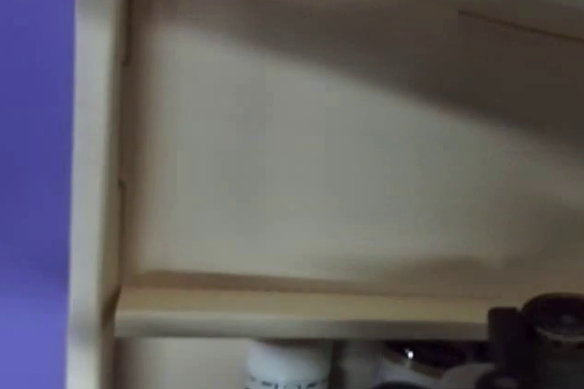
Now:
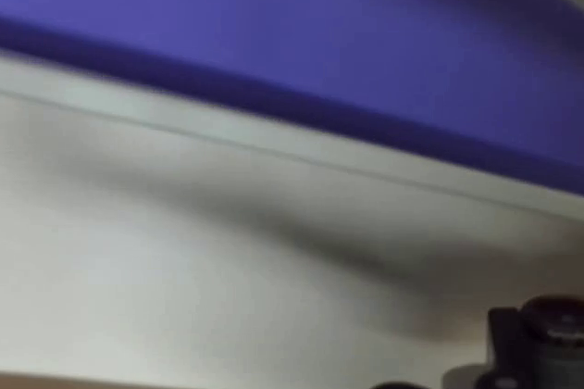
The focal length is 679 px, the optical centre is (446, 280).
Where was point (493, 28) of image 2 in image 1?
out of view
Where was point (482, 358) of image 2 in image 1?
out of view
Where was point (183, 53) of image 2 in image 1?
out of view
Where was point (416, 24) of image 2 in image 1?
out of view
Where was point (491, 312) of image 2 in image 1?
on the gripper
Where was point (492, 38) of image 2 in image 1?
out of view
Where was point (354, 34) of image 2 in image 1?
out of view
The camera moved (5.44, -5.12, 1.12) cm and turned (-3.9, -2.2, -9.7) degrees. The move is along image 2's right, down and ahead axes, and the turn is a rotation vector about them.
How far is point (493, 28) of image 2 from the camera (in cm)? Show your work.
Match in image 1: out of view, so can't triangulate
Estimated depth ≈ 17.0 cm
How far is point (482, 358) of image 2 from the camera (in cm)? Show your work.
Match in image 1: out of view, so can't triangulate
Estimated depth ≈ 20.4 cm
